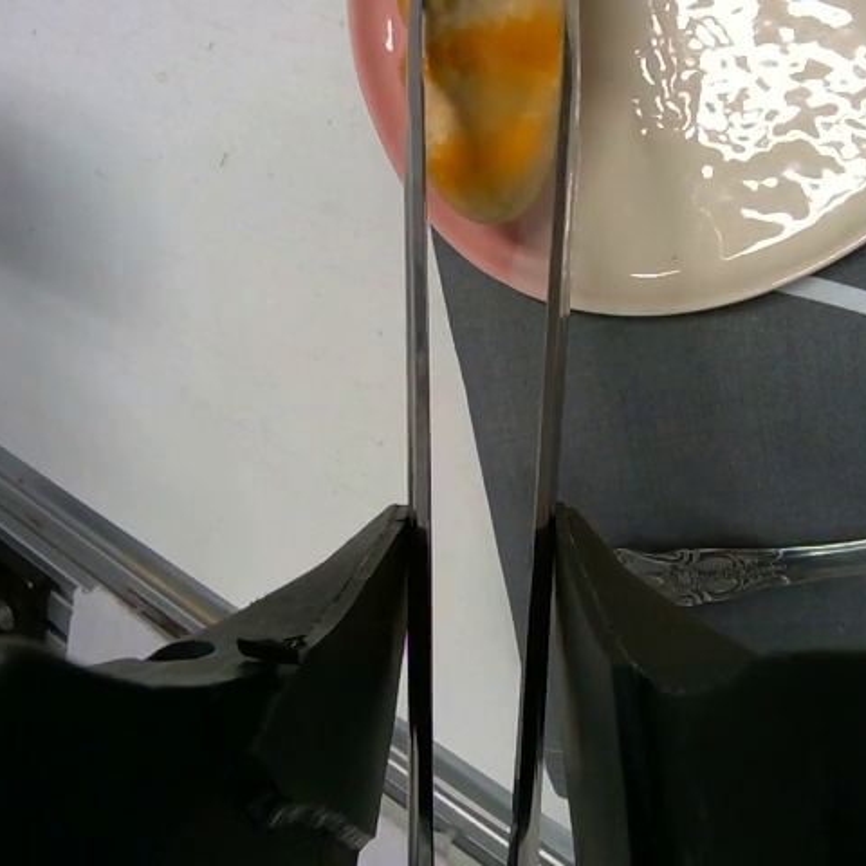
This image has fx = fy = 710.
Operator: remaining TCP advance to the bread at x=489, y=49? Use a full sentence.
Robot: Projected onto the approach axis, the distance from the fingertips to the bread at x=489, y=49 comes to 105 millimetres.
